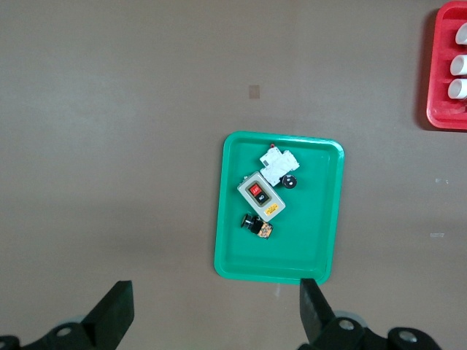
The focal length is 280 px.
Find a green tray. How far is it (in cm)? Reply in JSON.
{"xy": [297, 251], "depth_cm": 65.4}
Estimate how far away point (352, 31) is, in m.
0.613
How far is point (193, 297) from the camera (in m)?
0.667
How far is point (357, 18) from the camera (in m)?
0.610
